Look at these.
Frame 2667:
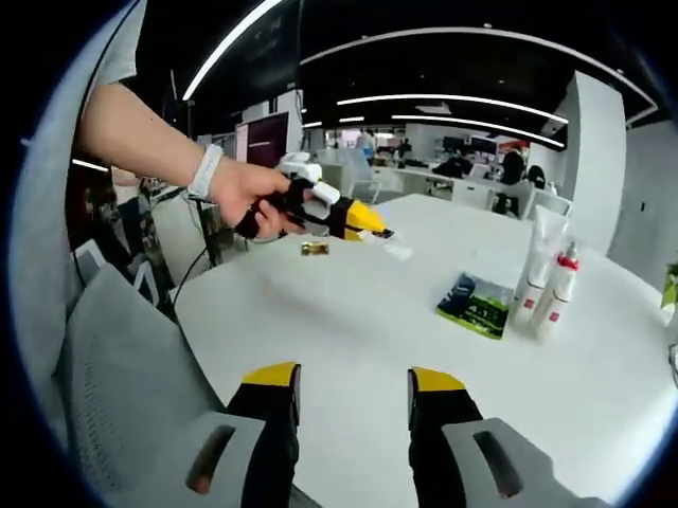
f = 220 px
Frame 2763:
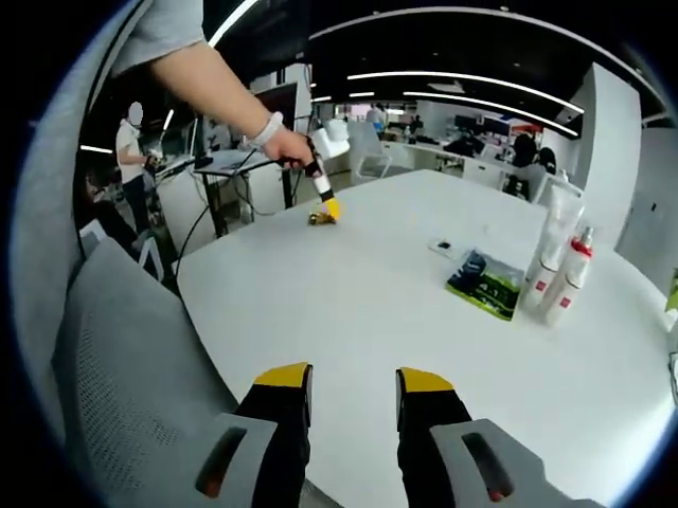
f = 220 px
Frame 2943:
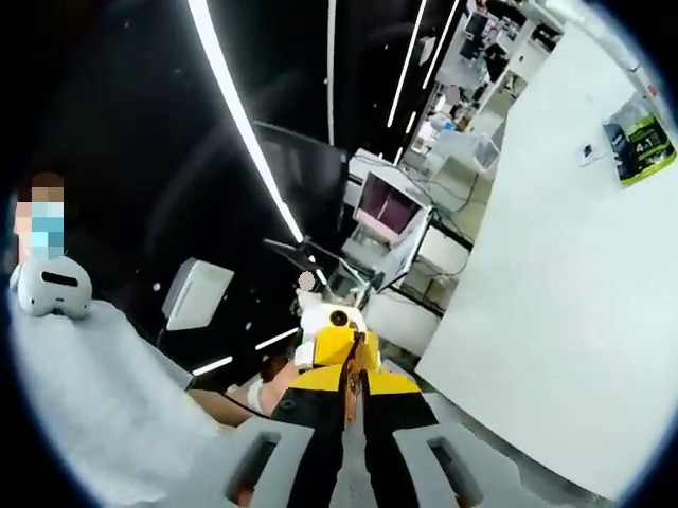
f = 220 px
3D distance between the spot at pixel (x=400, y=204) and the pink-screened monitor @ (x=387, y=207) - 7.3 cm
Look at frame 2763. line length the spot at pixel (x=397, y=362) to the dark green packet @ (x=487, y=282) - 21.0 cm
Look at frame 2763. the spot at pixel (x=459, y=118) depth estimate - 399.2 cm
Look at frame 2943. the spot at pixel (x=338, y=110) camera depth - 309.3 cm
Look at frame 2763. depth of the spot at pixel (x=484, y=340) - 23.1 cm
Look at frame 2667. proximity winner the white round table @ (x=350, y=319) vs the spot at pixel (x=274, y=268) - the white round table @ (x=350, y=319)
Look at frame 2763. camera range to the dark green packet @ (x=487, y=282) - 31.4 cm
